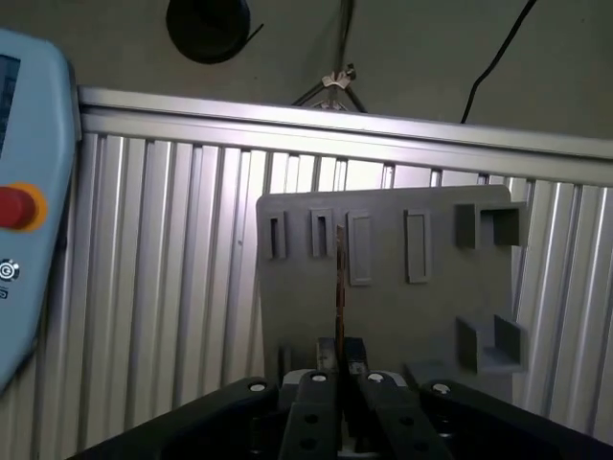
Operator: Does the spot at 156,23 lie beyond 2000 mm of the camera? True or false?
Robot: false
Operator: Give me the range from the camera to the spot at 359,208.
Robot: I'd estimate 30.3 cm.
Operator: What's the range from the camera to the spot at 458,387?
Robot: It's 11.5 cm away.
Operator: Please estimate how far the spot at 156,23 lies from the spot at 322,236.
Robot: approx 110.0 cm
